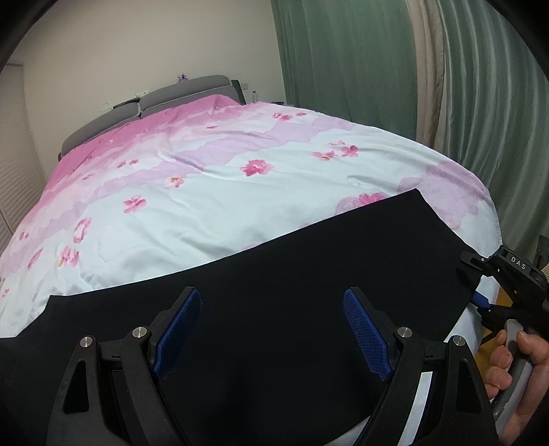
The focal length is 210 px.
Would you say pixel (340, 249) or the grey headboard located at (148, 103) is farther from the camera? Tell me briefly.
It would be the grey headboard located at (148, 103).
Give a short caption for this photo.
Gripper over a bed in a bedroom
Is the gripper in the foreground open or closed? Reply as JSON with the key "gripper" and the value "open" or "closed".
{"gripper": "open"}
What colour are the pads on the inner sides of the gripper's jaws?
The pads on the jaws are blue.
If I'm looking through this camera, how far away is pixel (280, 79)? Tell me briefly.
Close to 1932mm.
